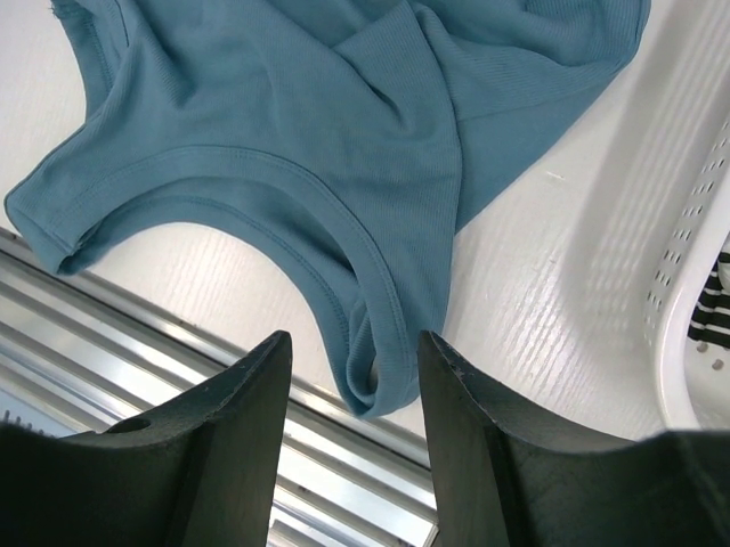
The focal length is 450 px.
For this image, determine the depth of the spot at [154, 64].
250 mm.
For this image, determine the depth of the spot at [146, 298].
312 mm.
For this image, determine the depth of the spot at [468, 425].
82 mm.
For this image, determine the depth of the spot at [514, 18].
201 mm.
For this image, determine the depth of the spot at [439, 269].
251 mm.
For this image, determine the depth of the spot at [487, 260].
260 mm.
